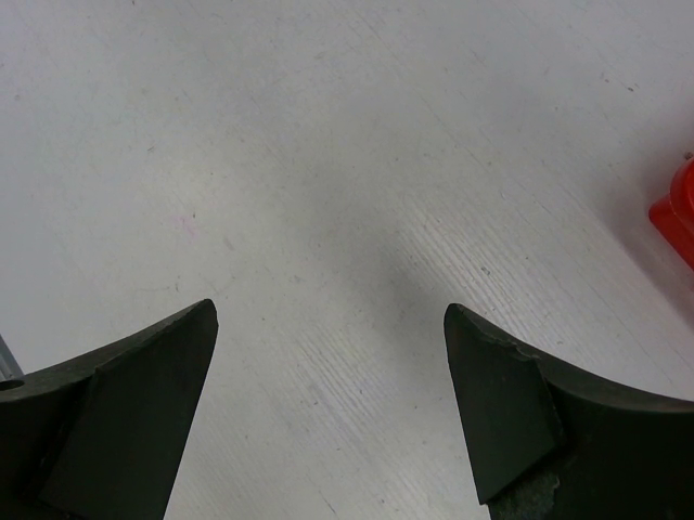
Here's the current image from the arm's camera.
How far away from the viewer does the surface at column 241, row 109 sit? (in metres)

Depth: 0.320 metres.

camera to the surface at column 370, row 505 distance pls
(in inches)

Looks like 11.3 inches.

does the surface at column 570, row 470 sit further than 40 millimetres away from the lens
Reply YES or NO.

YES.

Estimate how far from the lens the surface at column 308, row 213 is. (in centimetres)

Estimated at 30.5 centimetres.

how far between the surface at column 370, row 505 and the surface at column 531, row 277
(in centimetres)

Close to 18.7 centimetres.

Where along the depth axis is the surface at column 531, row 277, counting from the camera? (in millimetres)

It's about 273 millimetres away.

